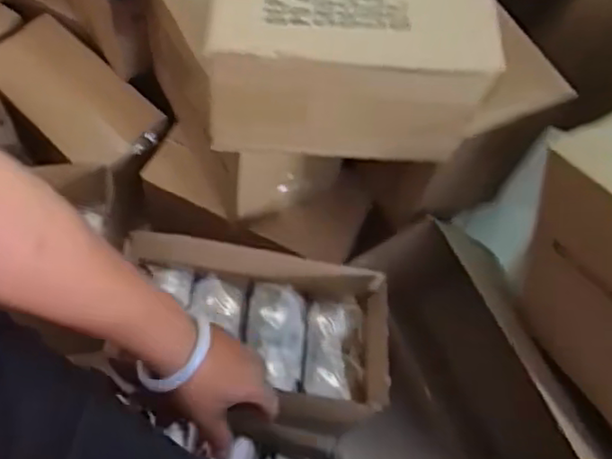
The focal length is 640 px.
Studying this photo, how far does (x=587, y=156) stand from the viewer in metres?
0.468

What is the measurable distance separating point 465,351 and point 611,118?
37.3 centimetres

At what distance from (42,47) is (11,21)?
0.091 m

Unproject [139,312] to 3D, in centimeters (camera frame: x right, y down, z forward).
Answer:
(-11.2, 5.5, 42.0)

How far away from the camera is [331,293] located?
65.2 cm

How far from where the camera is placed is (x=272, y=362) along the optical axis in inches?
25.04

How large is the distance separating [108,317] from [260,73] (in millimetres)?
188

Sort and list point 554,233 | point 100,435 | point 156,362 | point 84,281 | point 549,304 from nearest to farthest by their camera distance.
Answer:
point 100,435 → point 84,281 → point 156,362 → point 554,233 → point 549,304

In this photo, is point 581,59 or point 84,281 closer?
point 84,281

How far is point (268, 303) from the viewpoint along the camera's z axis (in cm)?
65.2

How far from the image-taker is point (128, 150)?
0.689 m

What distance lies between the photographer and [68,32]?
76.2 cm

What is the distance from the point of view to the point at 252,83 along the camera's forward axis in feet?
1.396

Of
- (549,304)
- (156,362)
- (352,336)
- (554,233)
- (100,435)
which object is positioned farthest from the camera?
(352,336)

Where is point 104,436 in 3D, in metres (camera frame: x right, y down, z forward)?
(-0.113, 0.115, 0.351)

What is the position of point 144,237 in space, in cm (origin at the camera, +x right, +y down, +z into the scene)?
(-15.4, 0.8, 59.2)

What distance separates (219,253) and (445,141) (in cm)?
23.2

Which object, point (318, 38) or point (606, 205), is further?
point (606, 205)

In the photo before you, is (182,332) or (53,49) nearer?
(182,332)

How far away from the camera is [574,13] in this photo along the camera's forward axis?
647 millimetres

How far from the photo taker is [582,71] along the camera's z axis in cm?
69.3

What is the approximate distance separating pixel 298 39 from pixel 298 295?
1.022 ft

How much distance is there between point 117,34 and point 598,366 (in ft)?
1.835
